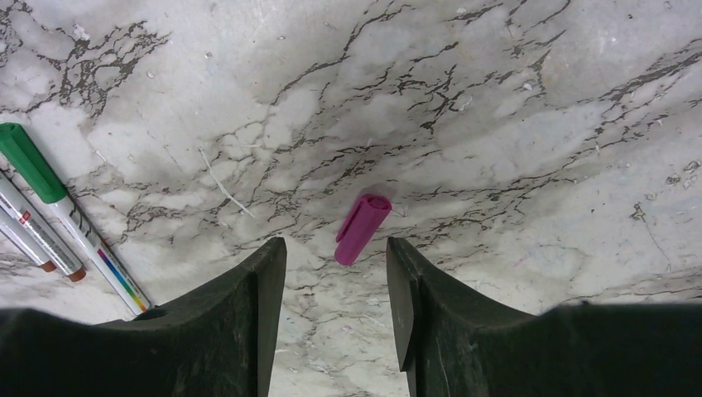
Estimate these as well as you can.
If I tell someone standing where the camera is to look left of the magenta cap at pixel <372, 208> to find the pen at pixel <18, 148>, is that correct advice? yes
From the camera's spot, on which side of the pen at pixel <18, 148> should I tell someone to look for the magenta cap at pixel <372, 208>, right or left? right
